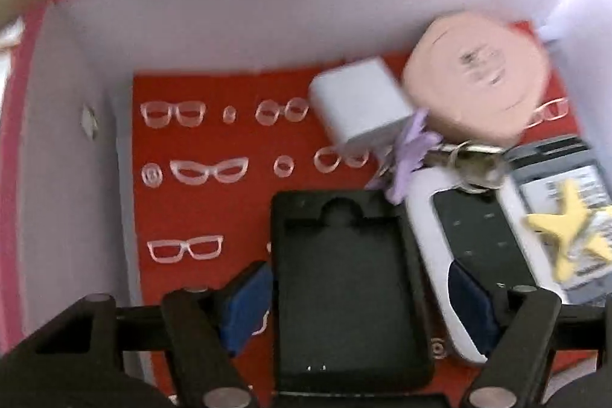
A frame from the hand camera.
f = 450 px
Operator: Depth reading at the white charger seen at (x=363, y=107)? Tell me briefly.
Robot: Around 9.1 inches.
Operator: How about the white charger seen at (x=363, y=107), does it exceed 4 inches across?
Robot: no
